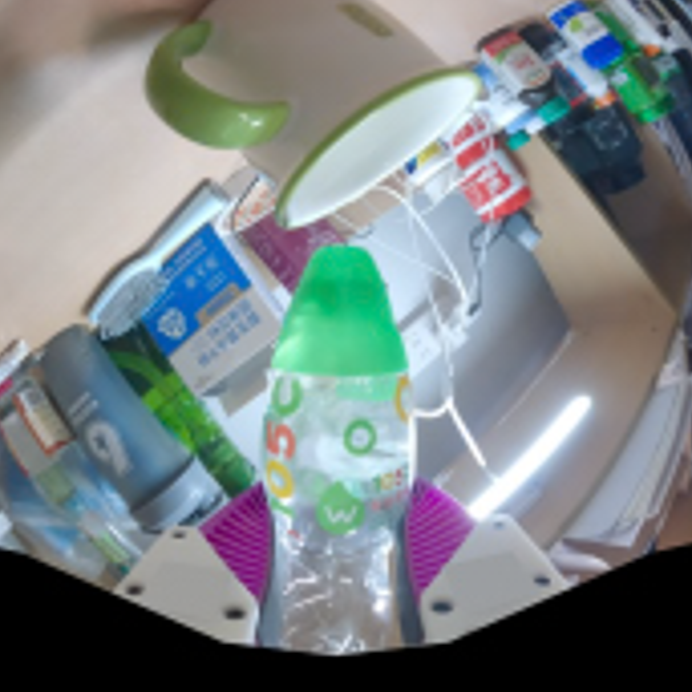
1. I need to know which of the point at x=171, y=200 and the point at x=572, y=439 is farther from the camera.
point at x=572, y=439
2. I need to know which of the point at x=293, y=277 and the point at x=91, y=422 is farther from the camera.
point at x=293, y=277
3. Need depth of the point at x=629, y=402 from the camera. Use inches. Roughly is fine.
13
